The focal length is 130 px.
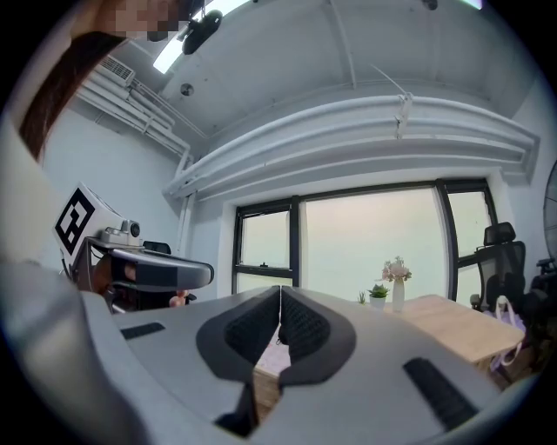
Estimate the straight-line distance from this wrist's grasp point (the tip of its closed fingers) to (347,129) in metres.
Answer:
1.180

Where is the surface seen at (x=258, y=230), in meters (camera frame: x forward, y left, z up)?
(1.782, 0.310, -0.110)

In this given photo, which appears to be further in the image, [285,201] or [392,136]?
[285,201]

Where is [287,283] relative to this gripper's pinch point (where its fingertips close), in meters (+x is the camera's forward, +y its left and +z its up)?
(1.319, -0.077, -0.647)

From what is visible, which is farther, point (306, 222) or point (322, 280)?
point (306, 222)

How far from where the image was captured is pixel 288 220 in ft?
5.286

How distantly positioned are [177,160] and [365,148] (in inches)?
115.22

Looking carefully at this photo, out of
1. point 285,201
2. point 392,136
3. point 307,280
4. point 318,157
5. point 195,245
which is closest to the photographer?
point 392,136

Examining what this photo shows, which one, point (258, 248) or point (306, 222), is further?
point (258, 248)

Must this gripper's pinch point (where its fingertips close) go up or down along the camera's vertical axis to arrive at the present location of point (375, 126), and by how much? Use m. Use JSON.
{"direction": "up", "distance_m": 0.792}

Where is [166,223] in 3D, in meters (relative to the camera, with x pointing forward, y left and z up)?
(1.771, 1.899, -0.018)

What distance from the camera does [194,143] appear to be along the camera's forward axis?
6.502 feet

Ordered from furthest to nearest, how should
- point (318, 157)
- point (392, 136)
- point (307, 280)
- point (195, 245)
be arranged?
1. point (195, 245)
2. point (307, 280)
3. point (318, 157)
4. point (392, 136)

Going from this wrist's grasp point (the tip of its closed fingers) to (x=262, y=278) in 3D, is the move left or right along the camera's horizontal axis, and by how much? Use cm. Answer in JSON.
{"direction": "left", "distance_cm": 23.5}

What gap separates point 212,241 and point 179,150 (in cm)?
168.4

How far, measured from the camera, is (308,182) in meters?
1.247

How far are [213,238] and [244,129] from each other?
5.725ft

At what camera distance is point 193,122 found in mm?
1747

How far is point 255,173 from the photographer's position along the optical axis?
151.6cm

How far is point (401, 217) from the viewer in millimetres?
1089

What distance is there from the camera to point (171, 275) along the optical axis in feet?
0.290

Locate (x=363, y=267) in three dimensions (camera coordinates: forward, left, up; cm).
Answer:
(117.3, -82.9, -45.3)

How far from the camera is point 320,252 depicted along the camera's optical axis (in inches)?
55.14

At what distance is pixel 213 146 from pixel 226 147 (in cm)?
144.8

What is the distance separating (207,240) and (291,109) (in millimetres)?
2193

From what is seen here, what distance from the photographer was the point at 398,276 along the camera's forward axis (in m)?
0.580

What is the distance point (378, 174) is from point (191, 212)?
2.471m
